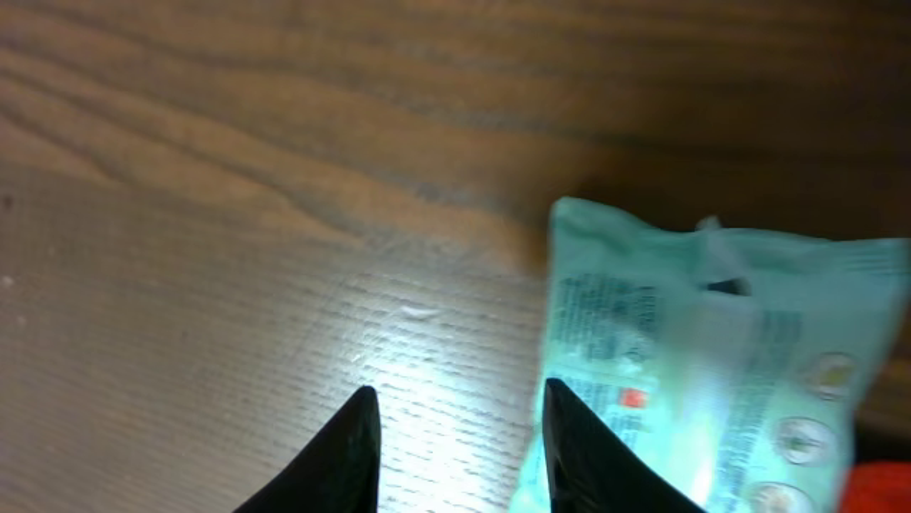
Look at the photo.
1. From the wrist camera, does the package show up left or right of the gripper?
right
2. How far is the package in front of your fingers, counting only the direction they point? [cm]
3.0 centimeters
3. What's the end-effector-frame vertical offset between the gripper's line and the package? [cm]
up by 0.4 centimeters
